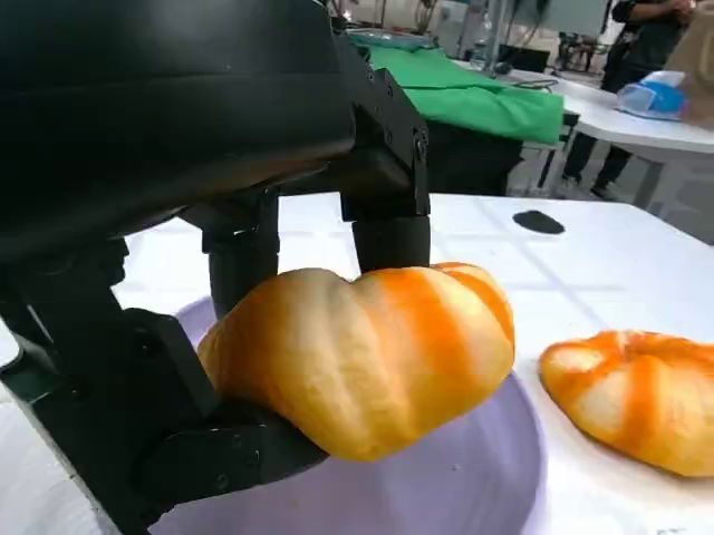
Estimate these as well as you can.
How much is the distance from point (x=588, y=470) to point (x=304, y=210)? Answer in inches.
12.9 inches

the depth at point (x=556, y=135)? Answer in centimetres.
67.9 centimetres

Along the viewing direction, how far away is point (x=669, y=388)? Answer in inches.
8.1 inches

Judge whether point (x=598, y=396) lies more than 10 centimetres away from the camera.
Yes

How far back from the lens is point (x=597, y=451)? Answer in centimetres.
21.9 centimetres

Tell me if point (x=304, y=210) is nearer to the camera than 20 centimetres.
No

